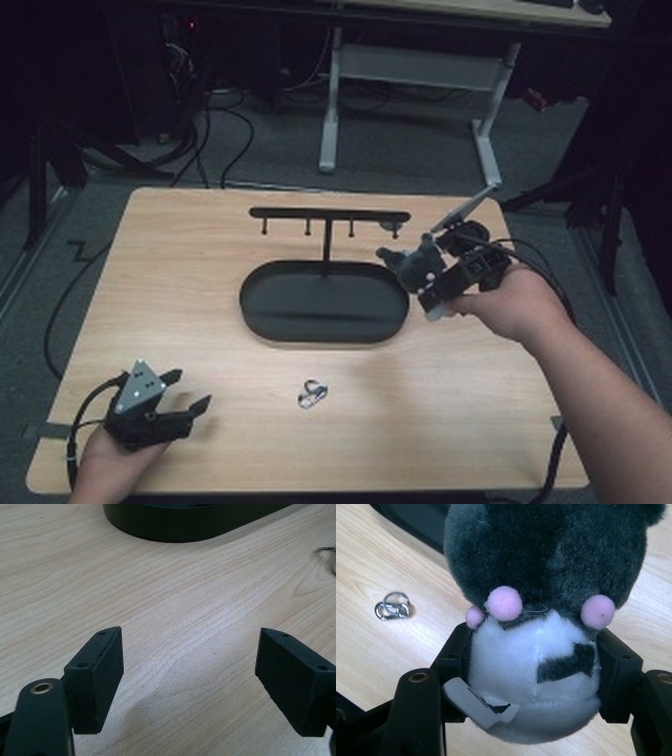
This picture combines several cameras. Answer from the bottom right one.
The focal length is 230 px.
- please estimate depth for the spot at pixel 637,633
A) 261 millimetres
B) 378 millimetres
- A) 261 millimetres
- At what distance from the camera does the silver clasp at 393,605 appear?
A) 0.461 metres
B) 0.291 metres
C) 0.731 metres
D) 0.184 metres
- B) 0.291 metres
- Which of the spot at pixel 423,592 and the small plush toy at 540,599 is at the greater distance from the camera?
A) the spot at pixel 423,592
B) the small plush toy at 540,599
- A) the spot at pixel 423,592
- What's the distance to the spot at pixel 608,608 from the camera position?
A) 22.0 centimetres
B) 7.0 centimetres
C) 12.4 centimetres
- B) 7.0 centimetres
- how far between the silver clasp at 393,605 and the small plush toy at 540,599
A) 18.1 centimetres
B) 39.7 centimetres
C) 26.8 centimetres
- C) 26.8 centimetres
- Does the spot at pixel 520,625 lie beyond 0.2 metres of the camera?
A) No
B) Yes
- A) No
